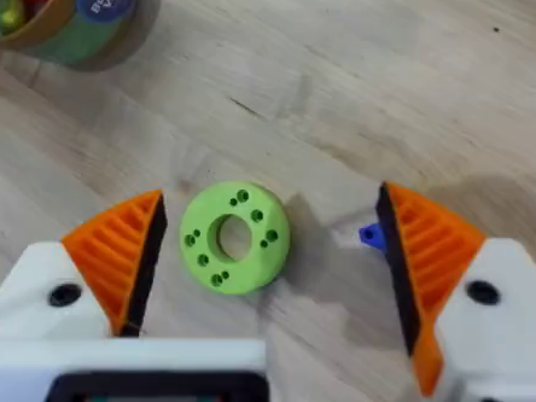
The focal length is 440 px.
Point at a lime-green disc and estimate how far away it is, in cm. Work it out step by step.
Location: (232, 198)
Edge pixels: (234, 182), (234, 293)
Size in pixels = 293 - 182 = 111 px
Actual size ≈ 8.6 cm
Depth = focal length × actual size / size in pixels = 440 × 8.6 / 111 = 34.1 cm
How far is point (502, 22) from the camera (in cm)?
31.0
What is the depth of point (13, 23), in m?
0.329
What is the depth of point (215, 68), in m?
0.379
